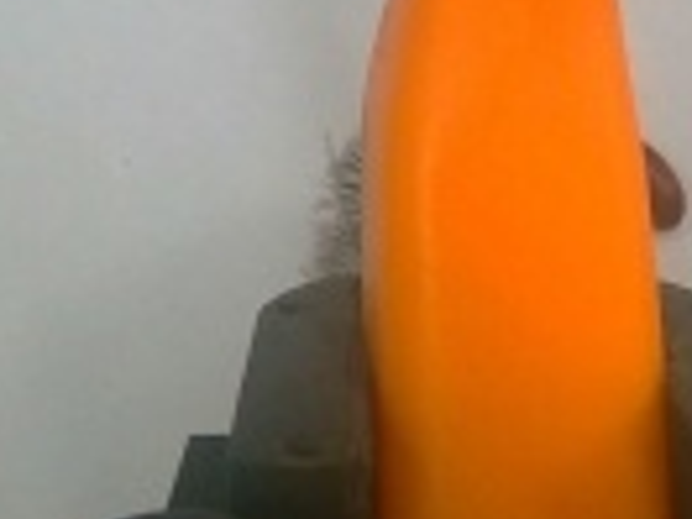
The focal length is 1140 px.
The scene depth at the spot at pixel (28, 196) is 18.0 centimeters.
The picture puts the spot at pixel (175, 364) at a depth of 16.9 centimeters.
The camera is separated from the spot at pixel (500, 212) by 7.3 centimeters.
Seen from the camera, the spot at pixel (490, 18) lies at a depth of 7.4 centimeters.
The z-distance from the camera to the spot at pixel (13, 448) is 16.8 centimeters.
